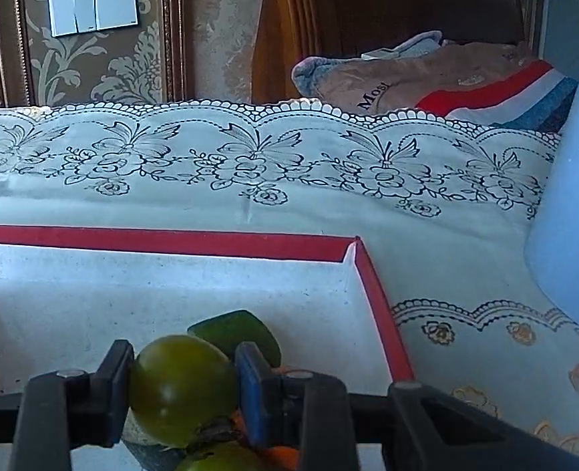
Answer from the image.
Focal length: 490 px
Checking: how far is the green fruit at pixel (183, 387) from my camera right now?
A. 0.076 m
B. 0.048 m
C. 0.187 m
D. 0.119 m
D
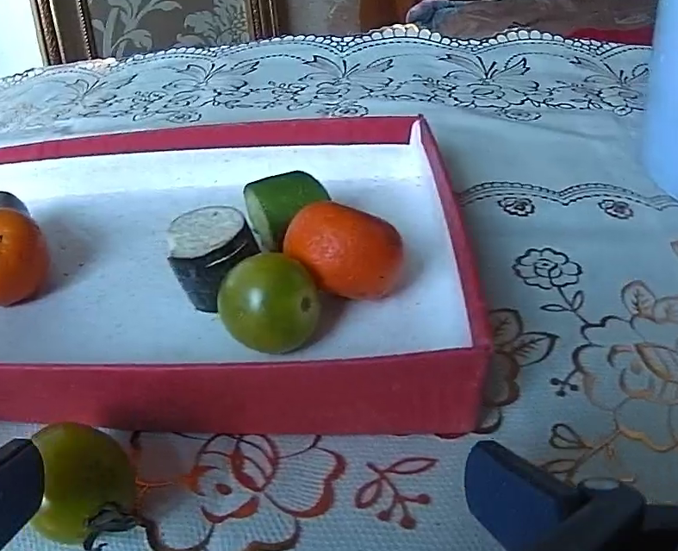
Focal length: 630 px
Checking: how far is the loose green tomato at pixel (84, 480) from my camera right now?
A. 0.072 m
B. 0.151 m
B
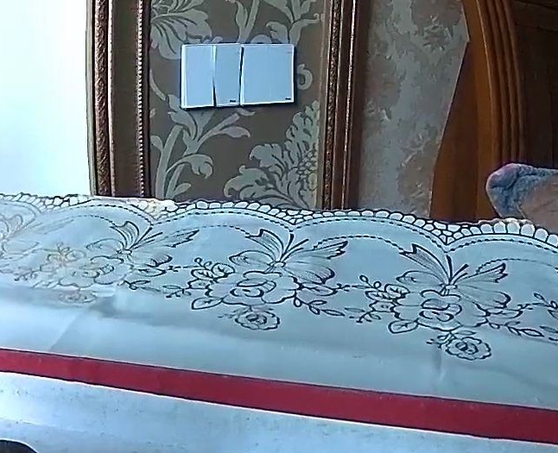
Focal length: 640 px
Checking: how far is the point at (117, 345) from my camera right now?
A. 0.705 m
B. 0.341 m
B
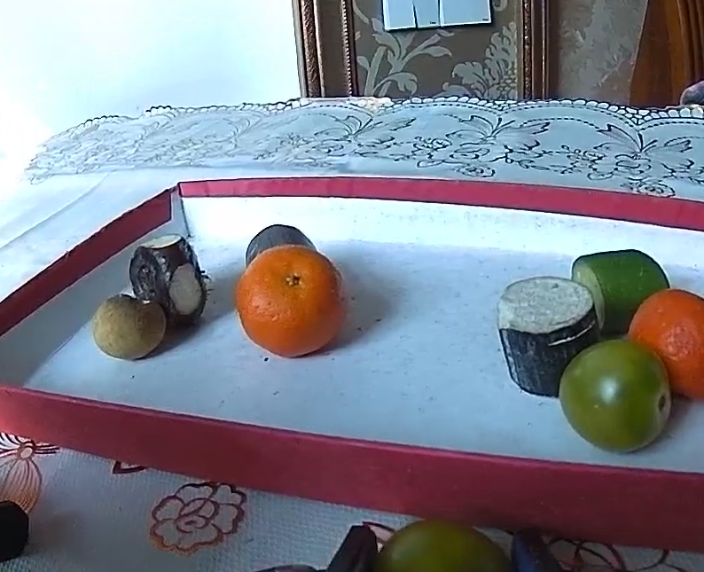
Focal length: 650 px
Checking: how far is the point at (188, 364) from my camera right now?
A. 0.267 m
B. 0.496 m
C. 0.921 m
A
